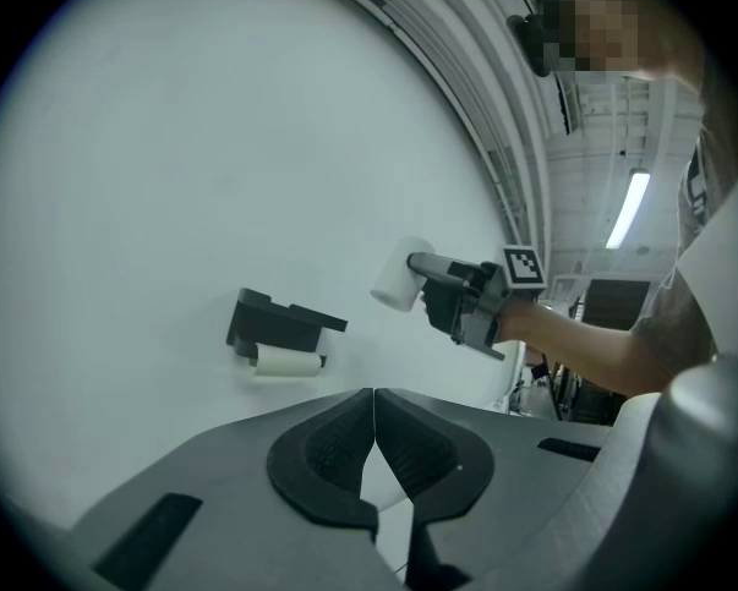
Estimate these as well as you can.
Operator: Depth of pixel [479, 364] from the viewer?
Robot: 124.1 cm.
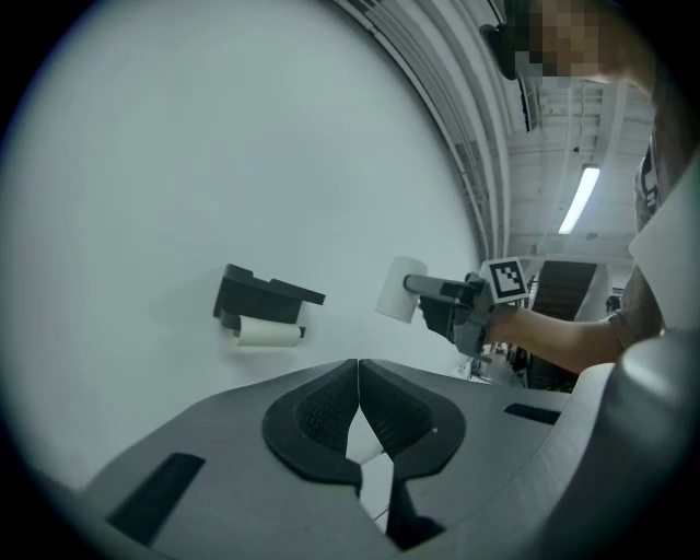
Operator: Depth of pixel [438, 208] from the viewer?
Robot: 97.5 cm.
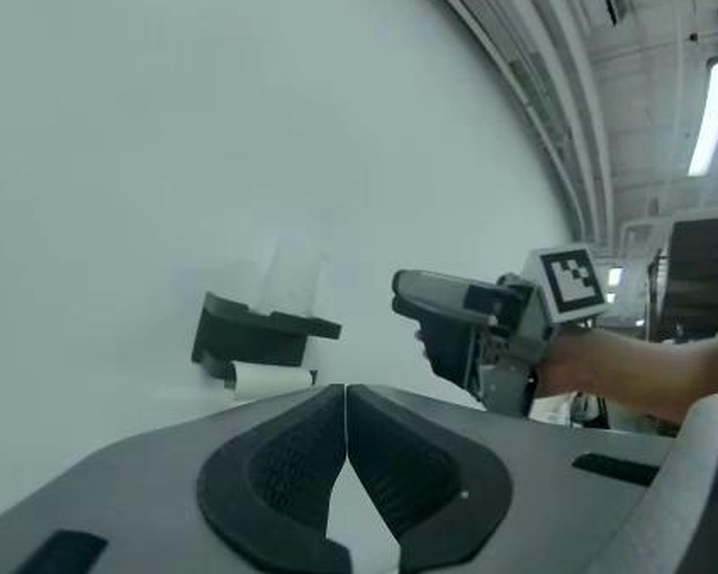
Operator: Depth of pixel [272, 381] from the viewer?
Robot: 27.4 cm.
